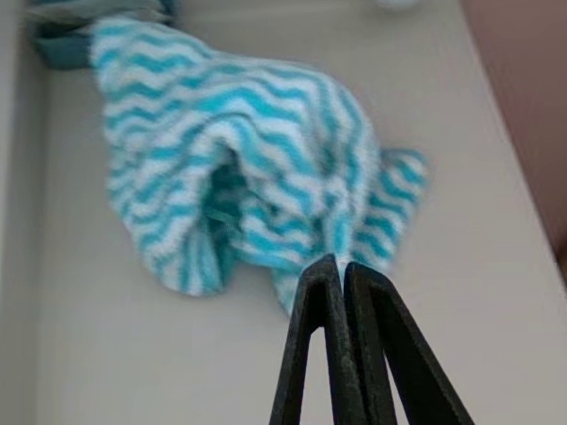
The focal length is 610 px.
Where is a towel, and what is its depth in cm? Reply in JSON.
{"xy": [232, 118], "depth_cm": 35.2}
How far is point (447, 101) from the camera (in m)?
0.508
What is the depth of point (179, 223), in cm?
38.4
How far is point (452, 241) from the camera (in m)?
0.453
